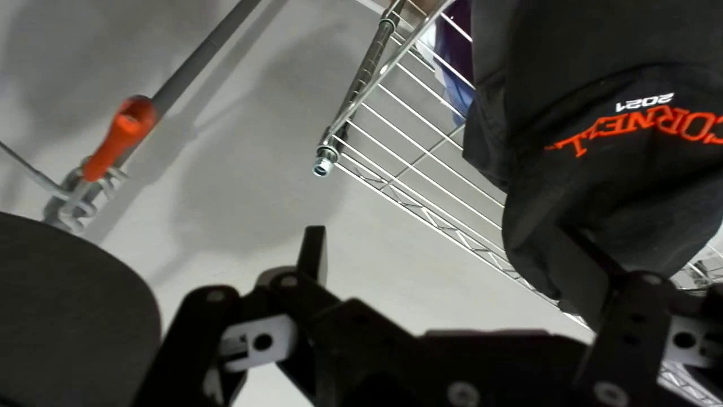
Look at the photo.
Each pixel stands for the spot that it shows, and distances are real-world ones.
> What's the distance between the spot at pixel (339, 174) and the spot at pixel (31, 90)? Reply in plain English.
Around 56.4 cm, point to point.
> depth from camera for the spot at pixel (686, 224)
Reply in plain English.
The spot at pixel (686, 224) sits about 28.7 cm away.
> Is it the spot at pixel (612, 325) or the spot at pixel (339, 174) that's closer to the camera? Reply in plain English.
The spot at pixel (612, 325), I think.
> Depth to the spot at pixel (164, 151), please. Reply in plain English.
The camera is 75.5 cm from the spot at pixel (164, 151).
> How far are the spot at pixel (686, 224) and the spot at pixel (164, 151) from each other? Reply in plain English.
About 75.8 cm apart.
